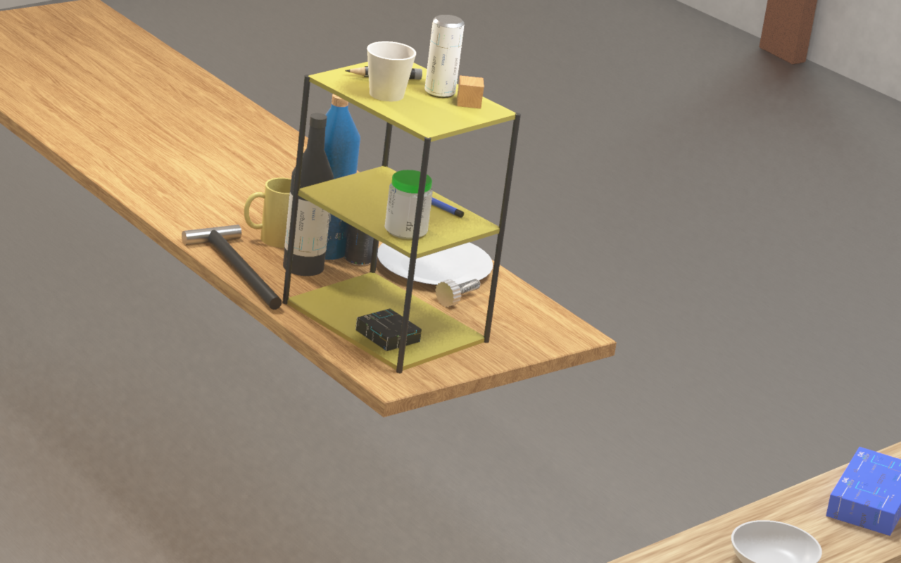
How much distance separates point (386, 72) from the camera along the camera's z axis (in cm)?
423.5

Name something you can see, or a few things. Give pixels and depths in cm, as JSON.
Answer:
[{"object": "cup", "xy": [389, 70], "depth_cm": 423.3}, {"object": "block", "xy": [470, 92], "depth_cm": 427.3}]

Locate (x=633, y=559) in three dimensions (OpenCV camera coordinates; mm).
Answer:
(260, 396, 3599)

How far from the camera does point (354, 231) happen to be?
465.9cm

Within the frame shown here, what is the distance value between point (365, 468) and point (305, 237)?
2.654 ft

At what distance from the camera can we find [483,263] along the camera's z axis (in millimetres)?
4728

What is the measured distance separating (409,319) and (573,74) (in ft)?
9.918

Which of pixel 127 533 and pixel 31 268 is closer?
pixel 127 533

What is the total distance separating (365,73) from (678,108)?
303.7cm

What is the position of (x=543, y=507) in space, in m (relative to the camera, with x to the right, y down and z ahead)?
(0.191, 0.463, 5.188)

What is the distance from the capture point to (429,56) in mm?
4291

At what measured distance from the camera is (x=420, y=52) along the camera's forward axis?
7433 millimetres

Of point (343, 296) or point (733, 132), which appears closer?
point (343, 296)

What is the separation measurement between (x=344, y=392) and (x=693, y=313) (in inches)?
39.33

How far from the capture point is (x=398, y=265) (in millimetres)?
4696

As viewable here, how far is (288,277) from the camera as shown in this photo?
4492 millimetres

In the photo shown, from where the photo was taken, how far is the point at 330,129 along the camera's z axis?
15.086 feet

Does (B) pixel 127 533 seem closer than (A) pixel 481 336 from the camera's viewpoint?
No
